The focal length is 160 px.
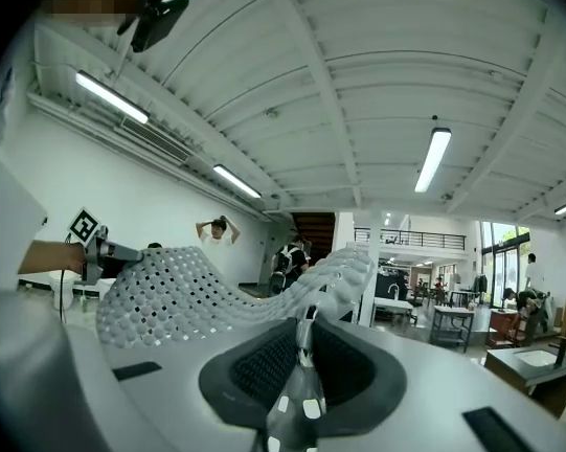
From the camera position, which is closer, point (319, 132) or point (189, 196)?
point (319, 132)

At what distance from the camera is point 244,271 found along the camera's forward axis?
4.445 m

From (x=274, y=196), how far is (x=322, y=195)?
1.063m

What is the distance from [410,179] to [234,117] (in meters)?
2.720

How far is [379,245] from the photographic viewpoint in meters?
2.646

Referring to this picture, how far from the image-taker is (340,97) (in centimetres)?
128.5

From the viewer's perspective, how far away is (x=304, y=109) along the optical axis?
5.011 ft

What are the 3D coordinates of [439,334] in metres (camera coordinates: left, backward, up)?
(-2.701, -1.537, -1.884)

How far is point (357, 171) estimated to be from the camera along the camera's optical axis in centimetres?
228.4

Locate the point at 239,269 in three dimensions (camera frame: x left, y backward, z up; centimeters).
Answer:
(124.4, -427.6, -119.0)

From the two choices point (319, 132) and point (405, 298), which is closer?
point (319, 132)

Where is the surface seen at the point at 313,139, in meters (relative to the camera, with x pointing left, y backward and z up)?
(-0.370, -1.931, 1.145)

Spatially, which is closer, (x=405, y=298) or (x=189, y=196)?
(x=405, y=298)

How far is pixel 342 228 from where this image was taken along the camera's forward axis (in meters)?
3.736

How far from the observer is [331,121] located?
1592mm

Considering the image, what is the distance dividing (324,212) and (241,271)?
282.0 cm

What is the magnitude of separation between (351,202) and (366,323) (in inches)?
96.88

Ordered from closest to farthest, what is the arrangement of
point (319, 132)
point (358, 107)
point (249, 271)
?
point (358, 107), point (319, 132), point (249, 271)

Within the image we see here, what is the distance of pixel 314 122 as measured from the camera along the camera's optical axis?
5.486ft

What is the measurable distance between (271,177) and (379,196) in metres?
2.184

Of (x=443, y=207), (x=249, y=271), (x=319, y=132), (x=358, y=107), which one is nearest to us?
(x=358, y=107)

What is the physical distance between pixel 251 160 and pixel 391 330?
390.8 centimetres

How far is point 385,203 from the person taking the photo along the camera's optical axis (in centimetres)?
277.4
